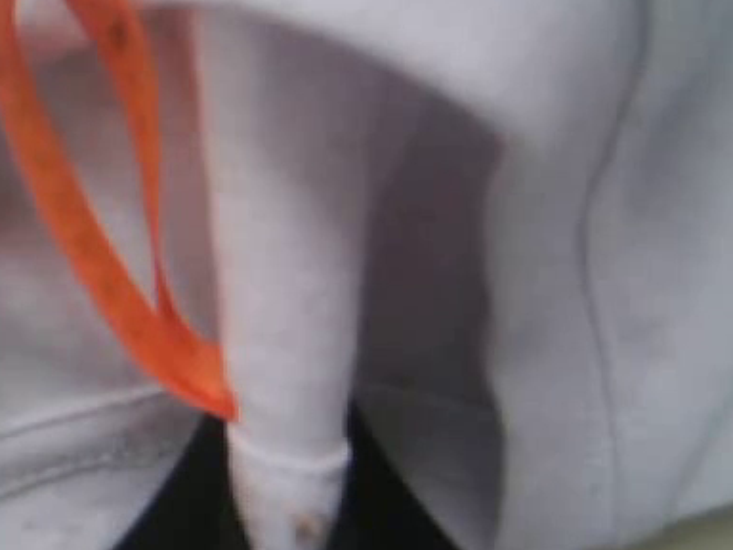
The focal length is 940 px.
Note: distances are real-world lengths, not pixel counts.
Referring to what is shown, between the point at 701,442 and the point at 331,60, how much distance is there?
0.271 feet

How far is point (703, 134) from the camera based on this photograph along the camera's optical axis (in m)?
0.13

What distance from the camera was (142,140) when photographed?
0.11m

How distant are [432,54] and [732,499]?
0.272ft

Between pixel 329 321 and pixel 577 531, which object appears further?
pixel 577 531

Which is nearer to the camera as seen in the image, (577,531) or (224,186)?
(224,186)

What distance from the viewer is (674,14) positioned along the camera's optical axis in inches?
4.77

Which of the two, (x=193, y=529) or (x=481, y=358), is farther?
(x=481, y=358)

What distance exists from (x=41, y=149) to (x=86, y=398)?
0.128 ft

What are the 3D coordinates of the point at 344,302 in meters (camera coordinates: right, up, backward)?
(-0.003, -0.003, -0.107)

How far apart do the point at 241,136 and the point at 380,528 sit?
42 millimetres

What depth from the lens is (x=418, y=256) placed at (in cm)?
12.7

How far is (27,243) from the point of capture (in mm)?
123

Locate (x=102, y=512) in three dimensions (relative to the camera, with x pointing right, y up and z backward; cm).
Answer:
(-3.8, -3.4, -13.5)

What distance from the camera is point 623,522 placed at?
141 mm

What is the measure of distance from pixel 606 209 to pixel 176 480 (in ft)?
0.23

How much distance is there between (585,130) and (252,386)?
0.05 meters

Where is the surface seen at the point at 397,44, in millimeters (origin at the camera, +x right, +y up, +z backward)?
(3, 25, -102)

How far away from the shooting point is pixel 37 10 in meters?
0.10

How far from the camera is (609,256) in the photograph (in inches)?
5.25

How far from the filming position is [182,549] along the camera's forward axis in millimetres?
81
